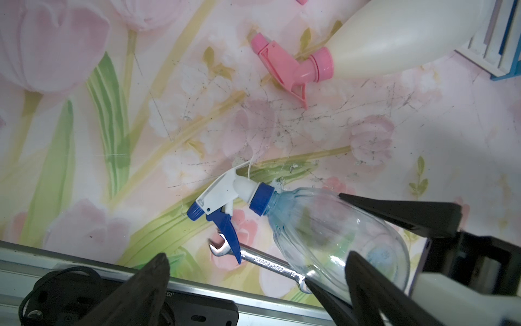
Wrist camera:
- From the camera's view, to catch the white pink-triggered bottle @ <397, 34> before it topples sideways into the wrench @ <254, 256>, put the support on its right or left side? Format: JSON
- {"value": "left"}
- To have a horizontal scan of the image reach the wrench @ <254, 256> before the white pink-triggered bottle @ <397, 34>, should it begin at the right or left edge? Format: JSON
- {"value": "left"}
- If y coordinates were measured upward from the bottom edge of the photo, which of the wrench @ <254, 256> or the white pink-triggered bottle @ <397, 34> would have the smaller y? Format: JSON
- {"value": "the wrench"}
